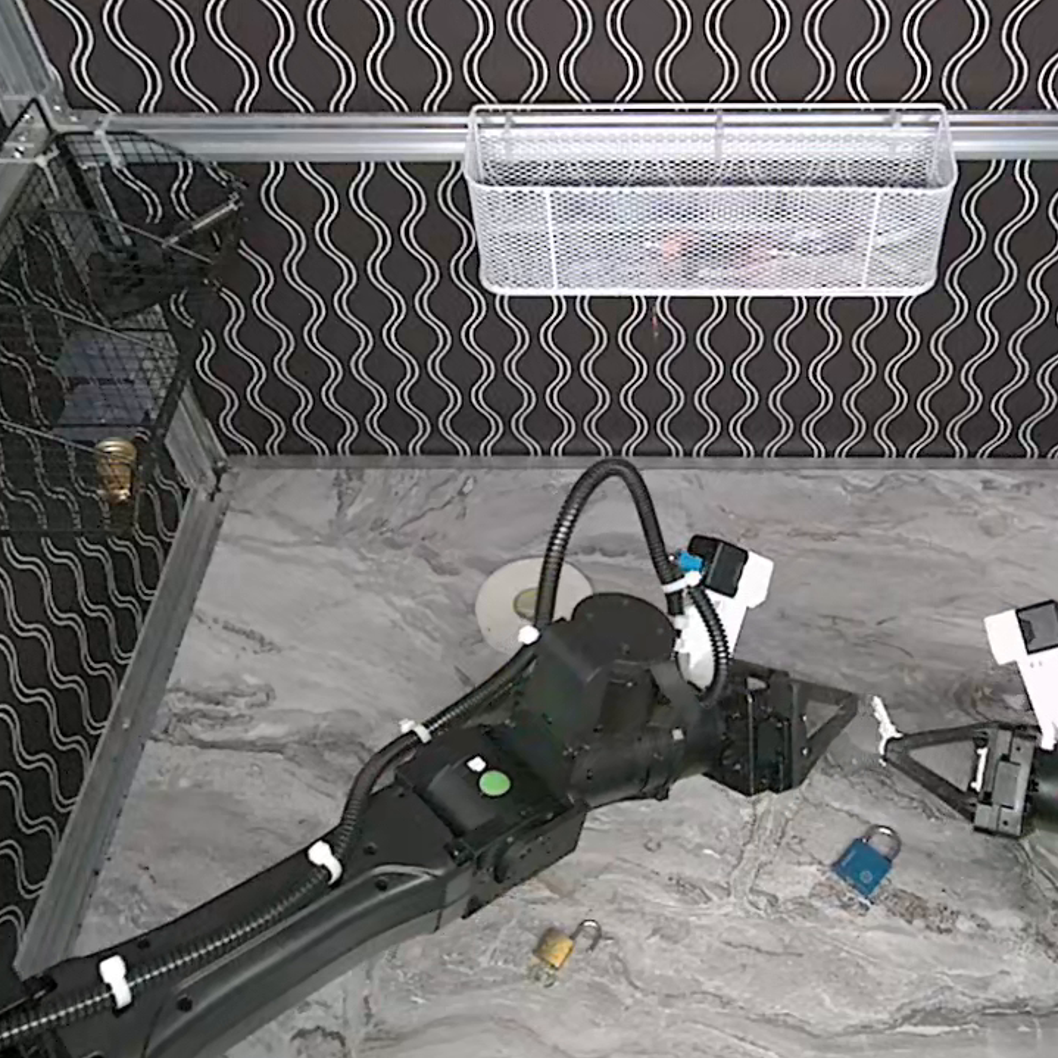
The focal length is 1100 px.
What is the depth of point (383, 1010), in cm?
85.6
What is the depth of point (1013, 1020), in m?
0.853
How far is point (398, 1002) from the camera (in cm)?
85.9
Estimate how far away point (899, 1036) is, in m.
0.847
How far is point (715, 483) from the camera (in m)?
1.212
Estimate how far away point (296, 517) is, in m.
1.184
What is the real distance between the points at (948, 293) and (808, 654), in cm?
39.1
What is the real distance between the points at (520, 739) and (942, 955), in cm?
47.5
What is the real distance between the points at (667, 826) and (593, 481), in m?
0.482
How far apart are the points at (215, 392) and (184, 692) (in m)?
0.351
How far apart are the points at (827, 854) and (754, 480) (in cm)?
44.3
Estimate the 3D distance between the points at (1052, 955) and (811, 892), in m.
0.198
